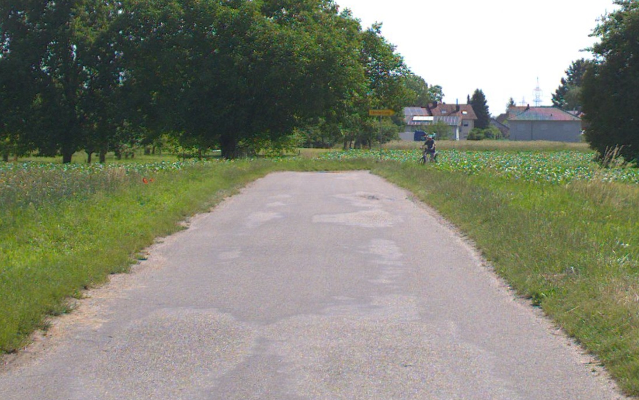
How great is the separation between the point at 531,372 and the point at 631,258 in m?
5.32

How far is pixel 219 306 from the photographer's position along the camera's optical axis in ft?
51.5

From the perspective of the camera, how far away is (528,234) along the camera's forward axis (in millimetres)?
22173

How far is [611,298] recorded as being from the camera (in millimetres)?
15038

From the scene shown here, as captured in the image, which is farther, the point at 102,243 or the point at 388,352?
the point at 102,243

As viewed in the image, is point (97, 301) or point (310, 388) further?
point (97, 301)

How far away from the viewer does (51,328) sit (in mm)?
14155

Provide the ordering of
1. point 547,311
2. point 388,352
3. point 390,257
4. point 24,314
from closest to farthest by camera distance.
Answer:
point 388,352
point 24,314
point 547,311
point 390,257

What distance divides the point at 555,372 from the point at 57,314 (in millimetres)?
4406

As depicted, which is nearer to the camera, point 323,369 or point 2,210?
point 323,369

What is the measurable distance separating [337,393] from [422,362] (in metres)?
1.47

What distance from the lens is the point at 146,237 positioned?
23157 millimetres

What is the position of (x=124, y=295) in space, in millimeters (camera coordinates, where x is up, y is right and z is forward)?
(-797, -1649, 16995)

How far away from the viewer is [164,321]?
1483 cm

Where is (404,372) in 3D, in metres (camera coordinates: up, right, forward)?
(-0.99, 0.49, 11.59)

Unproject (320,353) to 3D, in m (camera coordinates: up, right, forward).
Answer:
(-0.95, 0.00, 12.48)

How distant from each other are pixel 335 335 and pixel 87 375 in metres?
2.26

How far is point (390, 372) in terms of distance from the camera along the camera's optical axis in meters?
11.6

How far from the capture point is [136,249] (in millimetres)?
21448

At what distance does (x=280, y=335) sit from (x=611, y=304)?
8.70 feet

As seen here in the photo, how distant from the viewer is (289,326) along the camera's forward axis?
14088 millimetres

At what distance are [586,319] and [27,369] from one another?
160 inches

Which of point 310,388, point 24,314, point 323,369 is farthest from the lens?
point 24,314
